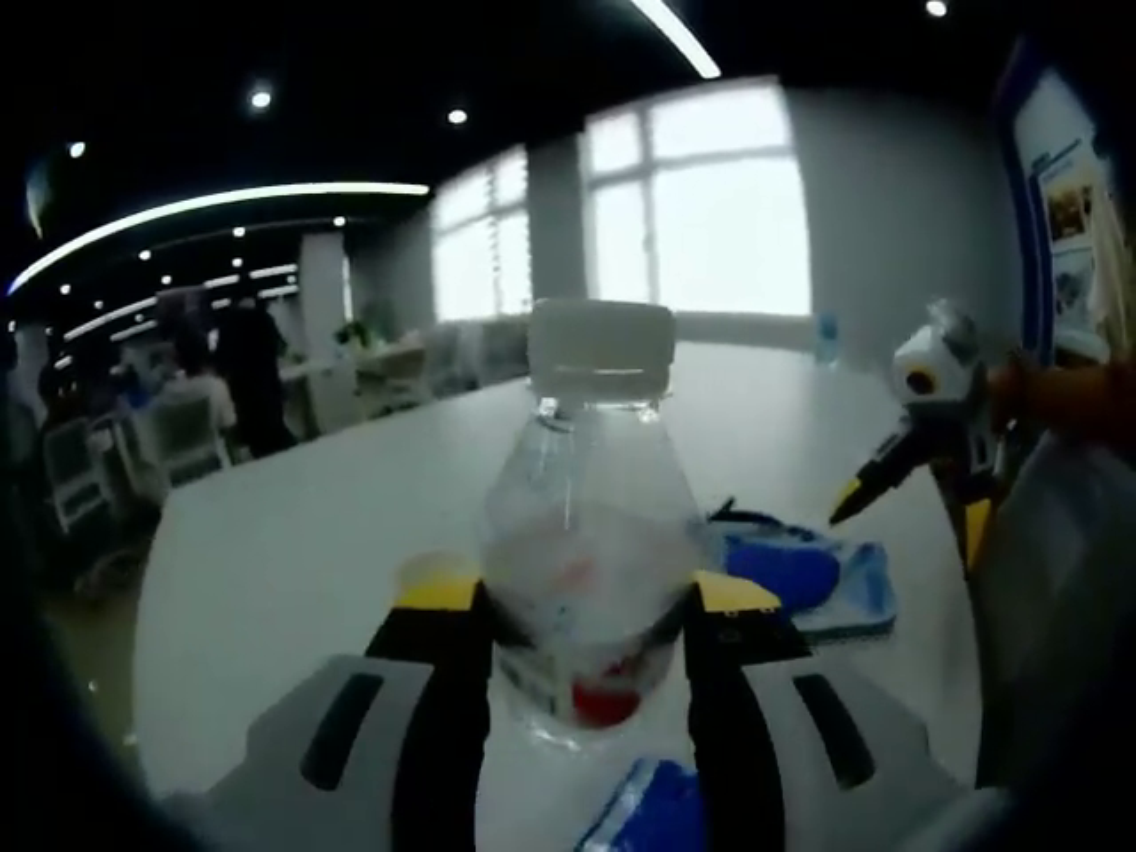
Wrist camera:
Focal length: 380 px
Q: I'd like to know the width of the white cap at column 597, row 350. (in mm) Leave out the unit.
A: 19
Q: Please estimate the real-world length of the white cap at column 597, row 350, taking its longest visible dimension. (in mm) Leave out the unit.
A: 29
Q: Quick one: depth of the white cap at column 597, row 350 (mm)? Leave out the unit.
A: 73
